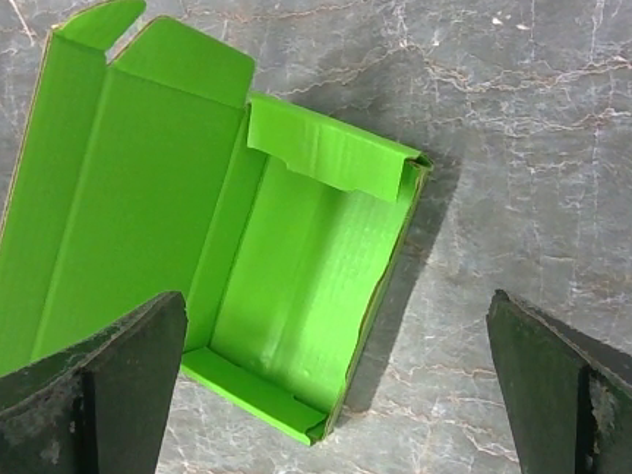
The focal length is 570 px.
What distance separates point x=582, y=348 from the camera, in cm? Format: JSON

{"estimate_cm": 10.0}

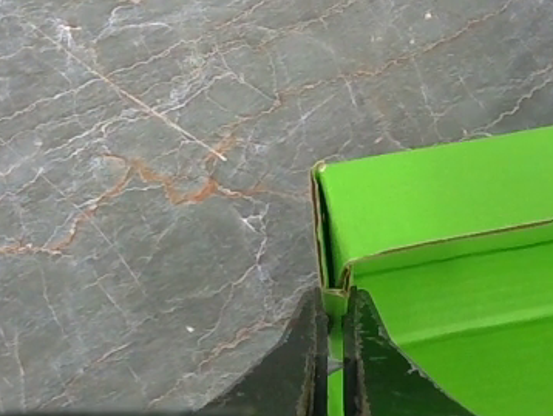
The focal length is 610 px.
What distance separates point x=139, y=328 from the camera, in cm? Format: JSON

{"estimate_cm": 19.0}

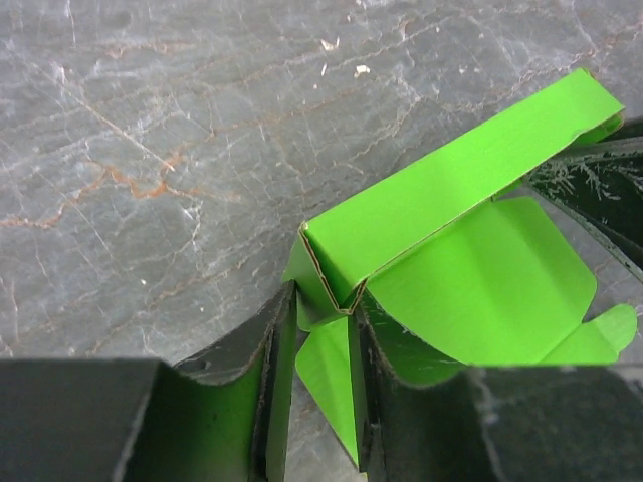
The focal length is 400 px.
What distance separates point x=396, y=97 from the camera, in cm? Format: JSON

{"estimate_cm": 22.9}

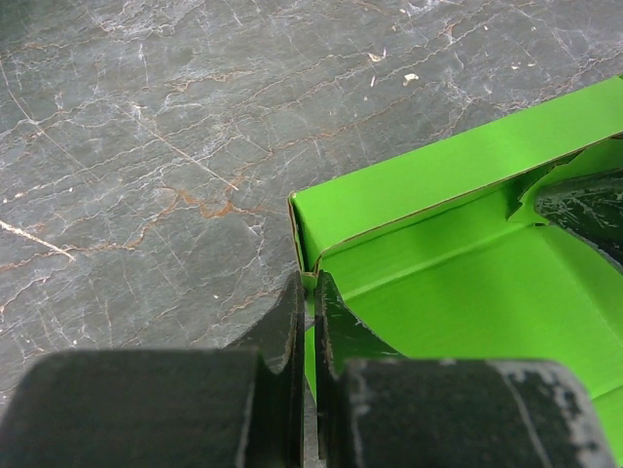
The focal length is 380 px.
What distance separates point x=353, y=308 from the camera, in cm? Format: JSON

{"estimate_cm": 18.1}

